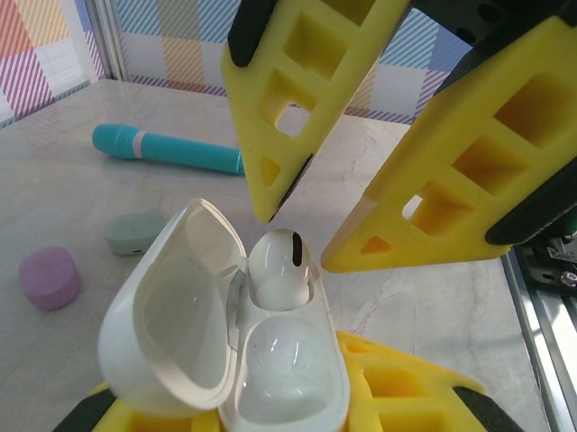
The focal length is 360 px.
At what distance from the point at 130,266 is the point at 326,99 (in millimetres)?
323

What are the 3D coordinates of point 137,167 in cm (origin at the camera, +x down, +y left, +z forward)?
(-6.6, 19.5, 47.2)

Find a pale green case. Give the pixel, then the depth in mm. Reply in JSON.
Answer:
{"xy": [133, 232], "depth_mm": 341}

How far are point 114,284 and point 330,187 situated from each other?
0.273 m

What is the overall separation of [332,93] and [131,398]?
6.3cm

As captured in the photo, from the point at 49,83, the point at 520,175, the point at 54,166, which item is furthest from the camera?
the point at 49,83

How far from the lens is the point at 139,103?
0.636m

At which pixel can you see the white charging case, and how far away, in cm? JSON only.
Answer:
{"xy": [270, 387], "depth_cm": 6.6}

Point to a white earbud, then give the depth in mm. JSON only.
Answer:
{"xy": [278, 265], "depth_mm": 87}

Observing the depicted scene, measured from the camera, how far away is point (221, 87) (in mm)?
755

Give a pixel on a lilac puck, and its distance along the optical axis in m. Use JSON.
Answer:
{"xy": [50, 277], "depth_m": 0.294}

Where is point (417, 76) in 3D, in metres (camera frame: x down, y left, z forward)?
(-0.255, -0.244, 0.639)

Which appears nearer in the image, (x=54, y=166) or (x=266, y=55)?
(x=266, y=55)

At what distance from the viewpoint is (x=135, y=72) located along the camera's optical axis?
785 millimetres

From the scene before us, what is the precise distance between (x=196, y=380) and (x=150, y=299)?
0.66 inches

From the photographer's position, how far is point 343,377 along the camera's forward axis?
64 mm

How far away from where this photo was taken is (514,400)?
258mm

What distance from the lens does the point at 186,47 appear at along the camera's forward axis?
722 mm

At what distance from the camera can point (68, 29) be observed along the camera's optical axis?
0.659 meters

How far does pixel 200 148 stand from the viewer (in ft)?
1.504

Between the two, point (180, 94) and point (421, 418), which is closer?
point (421, 418)
